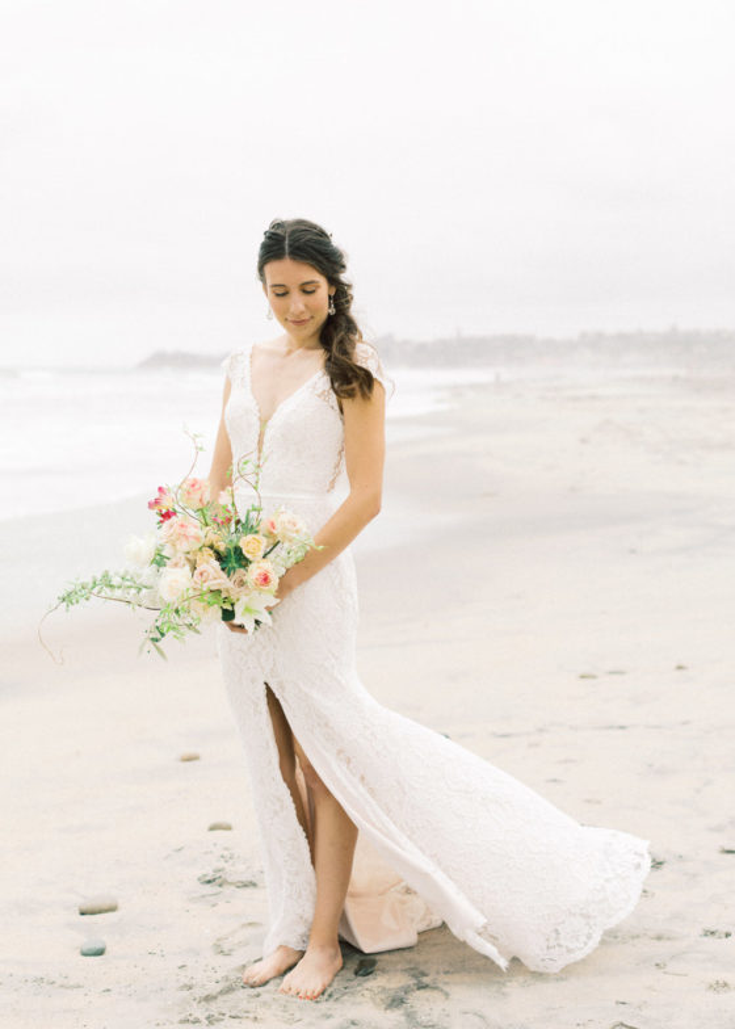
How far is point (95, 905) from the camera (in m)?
3.840
